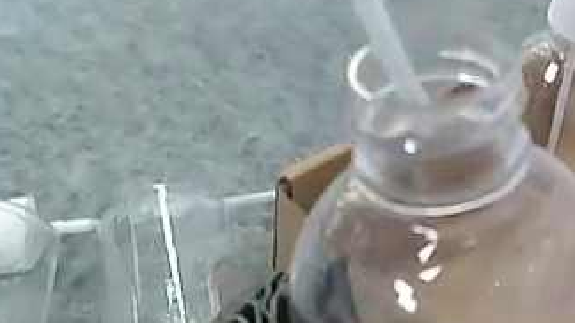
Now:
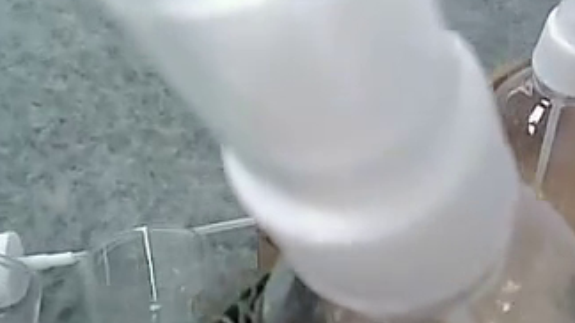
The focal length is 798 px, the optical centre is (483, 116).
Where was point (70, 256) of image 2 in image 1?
[87, 223]
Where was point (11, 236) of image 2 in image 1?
[28, 201]
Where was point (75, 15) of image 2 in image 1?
[95, 15]
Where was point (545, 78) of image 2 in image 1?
[561, 29]
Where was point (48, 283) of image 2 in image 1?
[64, 250]
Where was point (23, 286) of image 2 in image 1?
[40, 247]
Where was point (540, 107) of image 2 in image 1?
[554, 64]
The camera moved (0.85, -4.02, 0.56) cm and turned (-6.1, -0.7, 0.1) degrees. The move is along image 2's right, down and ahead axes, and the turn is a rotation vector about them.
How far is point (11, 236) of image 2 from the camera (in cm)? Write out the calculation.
In image 1: (28, 201)
Lens distortion: small
Without the rotation = (28, 201) rotated by (6.1, 0.7, -0.1) degrees = (43, 116)
Disparity in y = 116 - 236 = -120 px
Pixels from centre = 116 - 116 = 0 px
Depth = (focal length · move down - pixels from centre · move ahead) / disparity = (798 · (-4.02) - 0 · 0.56) / (-120) = (-3207.96 - 0) / (-120) = -3207.96 / (-120) = 26.7 cm
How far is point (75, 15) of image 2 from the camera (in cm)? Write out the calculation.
In image 1: (95, 15)
Lens distortion: small
Without the rotation = (95, 15) rotated by (6.1, 0.7, -0.1) degrees = (99, -71)
Disparity in y = -71 - 15 = -86 px
Pixels from centre = -71 - 116 = -187 px
Depth = (focal length · move down - pixels from centre · move ahead) / disparity = (798 · (-4.02) - (-187) · 0.56) / (-86) = (-3207.96 - (-104.72)) / (-86) = -3103.24 / (-86) = 36.1 cm
